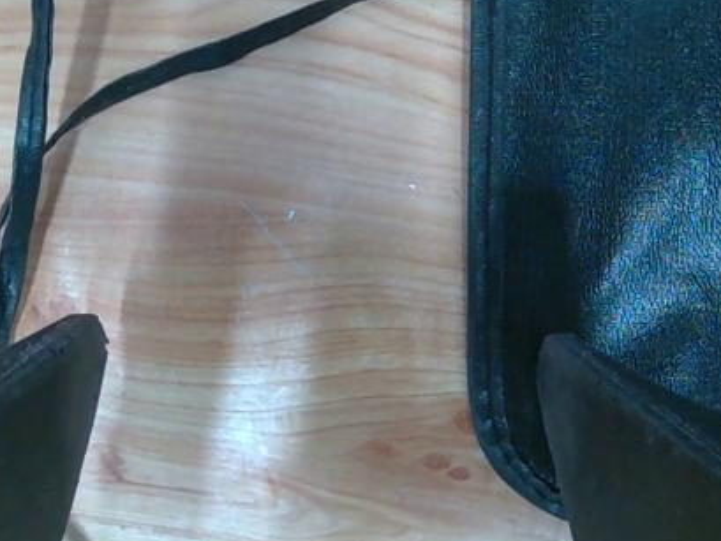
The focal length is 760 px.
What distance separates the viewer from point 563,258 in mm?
151

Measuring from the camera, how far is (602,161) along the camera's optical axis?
0.483ft

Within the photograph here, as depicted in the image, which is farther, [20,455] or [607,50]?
[607,50]

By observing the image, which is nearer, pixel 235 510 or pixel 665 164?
pixel 665 164

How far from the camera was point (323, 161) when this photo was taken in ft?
0.51

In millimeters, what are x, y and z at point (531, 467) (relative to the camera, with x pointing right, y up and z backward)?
(34, -40, -157)

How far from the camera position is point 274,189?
0.517 ft

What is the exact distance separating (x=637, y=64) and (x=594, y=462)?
0.07 meters

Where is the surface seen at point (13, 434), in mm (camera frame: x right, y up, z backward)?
(-49, -23, -105)

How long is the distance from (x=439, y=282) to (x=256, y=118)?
5.1 cm

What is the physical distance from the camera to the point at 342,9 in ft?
0.50

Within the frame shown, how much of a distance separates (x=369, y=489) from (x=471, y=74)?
0.290ft

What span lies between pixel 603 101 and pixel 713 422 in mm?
69

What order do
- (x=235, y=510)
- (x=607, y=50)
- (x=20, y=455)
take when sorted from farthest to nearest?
1. (x=235, y=510)
2. (x=607, y=50)
3. (x=20, y=455)

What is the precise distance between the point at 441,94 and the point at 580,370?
6.1cm

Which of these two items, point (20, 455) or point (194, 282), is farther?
point (194, 282)

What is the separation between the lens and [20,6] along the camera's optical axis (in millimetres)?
157

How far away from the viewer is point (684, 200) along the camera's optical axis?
0.15 metres

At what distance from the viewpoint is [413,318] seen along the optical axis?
0.519 feet

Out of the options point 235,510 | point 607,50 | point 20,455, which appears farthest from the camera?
point 235,510

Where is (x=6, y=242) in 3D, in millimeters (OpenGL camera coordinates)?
(-79, 6, -164)

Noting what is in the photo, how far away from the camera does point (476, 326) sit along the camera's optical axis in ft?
0.51
